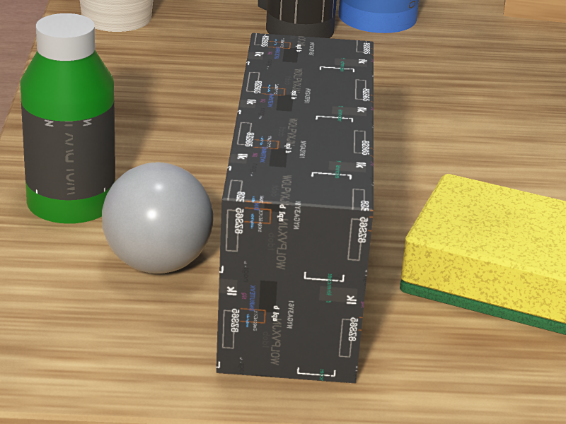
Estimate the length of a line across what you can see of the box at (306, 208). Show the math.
Actual span ≈ 6.6 cm
Opposite edges: (221, 202), (373, 213)
Span in the image = √((373 - 221)² + (213 - 202)²) = 152 px
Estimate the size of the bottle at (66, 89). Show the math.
Actual span ≈ 11.3 cm
Opposite edges: (64, 13), (71, 222)
Span in the image = √((71 - 64)² + (222 - 13)²) = 209 px
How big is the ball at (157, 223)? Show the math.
Actual span ≈ 5.5 cm
Opposite edges: (157, 162), (157, 273)
Span in the image = 273 - 162 = 111 px
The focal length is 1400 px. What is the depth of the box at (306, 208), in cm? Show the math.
Distance from the camera = focal length × actual span / span in the image = 1400 × 6.6 / 152 = 60.8 cm
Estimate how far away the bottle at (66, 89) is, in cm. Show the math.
Distance from the camera = focal length × actual span / span in the image = 1400 × 11.3 / 209 = 75.7 cm
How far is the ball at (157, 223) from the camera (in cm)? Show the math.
Distance from the camera = focal length × actual span / span in the image = 1400 × 5.5 / 111 = 69.4 cm
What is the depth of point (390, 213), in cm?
78.3
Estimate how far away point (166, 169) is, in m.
0.700
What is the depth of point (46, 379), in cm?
64.5
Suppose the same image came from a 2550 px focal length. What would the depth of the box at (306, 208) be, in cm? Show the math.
Distance from the camera = focal length × actual span / span in the image = 2550 × 6.6 / 152 = 110.7 cm
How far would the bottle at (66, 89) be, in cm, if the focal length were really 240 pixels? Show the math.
Distance from the camera = focal length × actual span / span in the image = 240 × 11.3 / 209 = 13.0 cm
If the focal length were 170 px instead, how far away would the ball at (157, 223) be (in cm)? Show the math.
Distance from the camera = focal length × actual span / span in the image = 170 × 5.5 / 111 = 8.4 cm
